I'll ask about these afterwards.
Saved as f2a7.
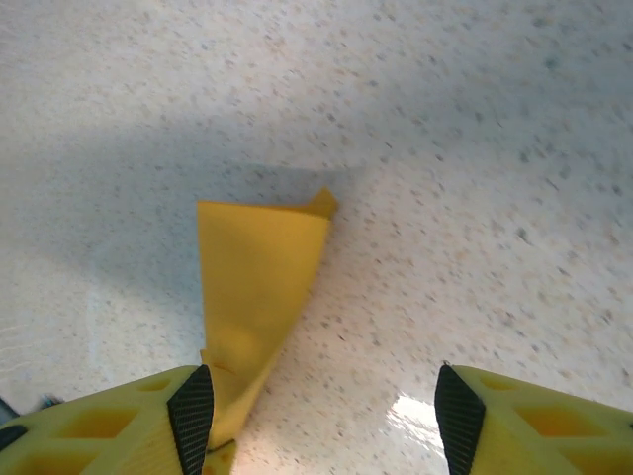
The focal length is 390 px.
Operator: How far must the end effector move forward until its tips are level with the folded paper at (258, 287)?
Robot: Still 4.4 in.
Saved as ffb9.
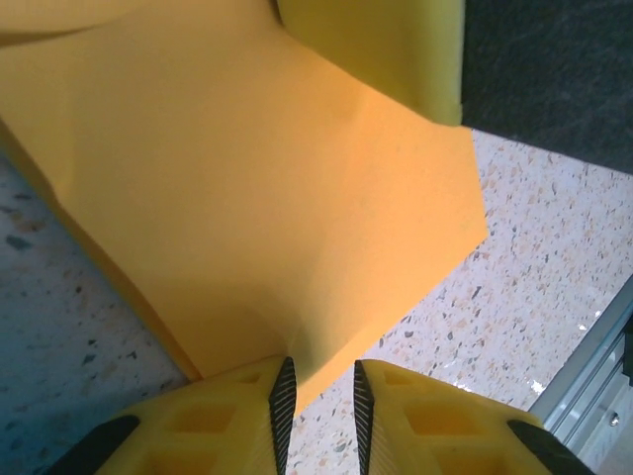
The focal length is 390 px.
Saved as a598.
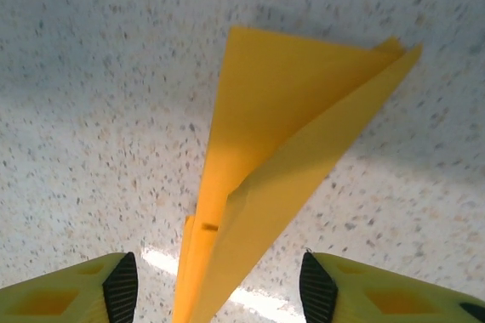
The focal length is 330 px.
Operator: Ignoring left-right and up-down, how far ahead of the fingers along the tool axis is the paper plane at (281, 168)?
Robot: That'd be 2.7 in.
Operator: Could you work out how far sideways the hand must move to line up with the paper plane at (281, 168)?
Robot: 1.2 in to the right, approximately.
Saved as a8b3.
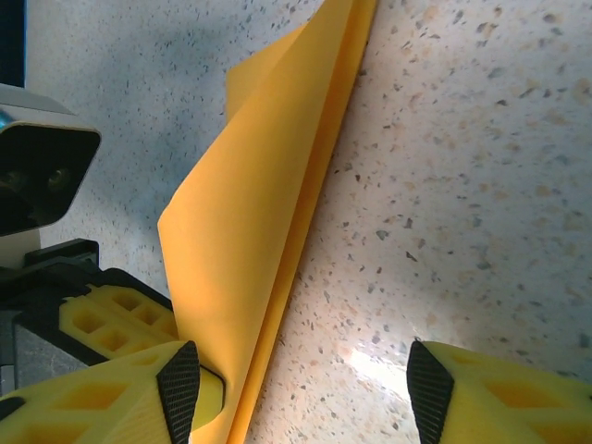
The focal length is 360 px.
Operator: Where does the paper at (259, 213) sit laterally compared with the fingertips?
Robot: 0.5 in to the left, approximately.
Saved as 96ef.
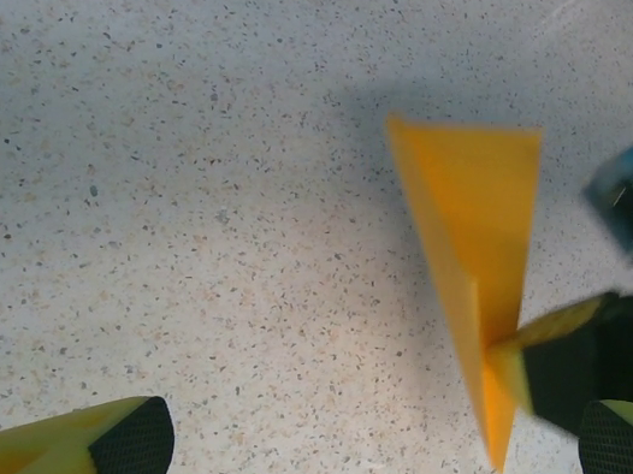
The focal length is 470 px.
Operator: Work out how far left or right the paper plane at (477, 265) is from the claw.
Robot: Estimate: 2.1 in to the right.
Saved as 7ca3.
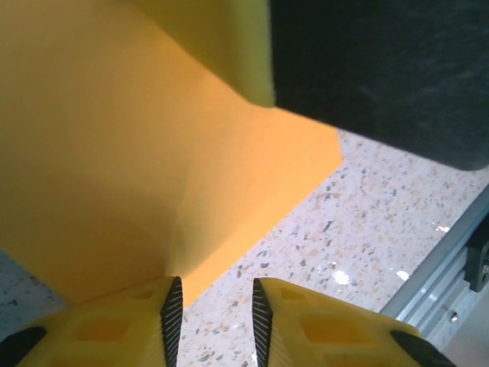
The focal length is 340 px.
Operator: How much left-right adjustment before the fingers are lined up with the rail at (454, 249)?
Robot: It comes to 6.8 in to the right.
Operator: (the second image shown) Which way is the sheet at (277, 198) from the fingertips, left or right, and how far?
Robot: Around 0.4 in to the left.
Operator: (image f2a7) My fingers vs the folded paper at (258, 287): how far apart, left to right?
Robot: For the folded paper at (258, 287): 1.4 in to the left.
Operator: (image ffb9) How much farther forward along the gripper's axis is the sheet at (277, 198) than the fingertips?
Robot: 0.3 in or so.
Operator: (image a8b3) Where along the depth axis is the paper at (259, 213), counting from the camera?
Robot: Looks like 4.5 in.
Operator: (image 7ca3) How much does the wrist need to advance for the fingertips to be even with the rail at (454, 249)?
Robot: About 4.9 in, forward only.
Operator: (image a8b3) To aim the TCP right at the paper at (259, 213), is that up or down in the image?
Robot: Move up in the image.
